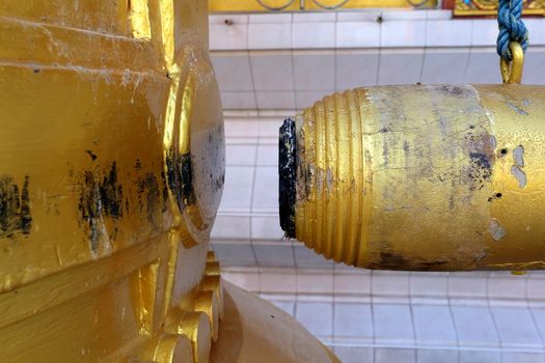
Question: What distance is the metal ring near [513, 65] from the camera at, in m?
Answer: Close to 1.016m.

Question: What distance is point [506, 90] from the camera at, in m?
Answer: Close to 0.977m.

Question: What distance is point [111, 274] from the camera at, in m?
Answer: Close to 0.806m.

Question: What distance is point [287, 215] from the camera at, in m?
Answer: Close to 0.978m.

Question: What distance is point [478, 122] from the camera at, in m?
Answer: Close to 0.938m.

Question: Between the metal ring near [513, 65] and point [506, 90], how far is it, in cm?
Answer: approx 5.8cm

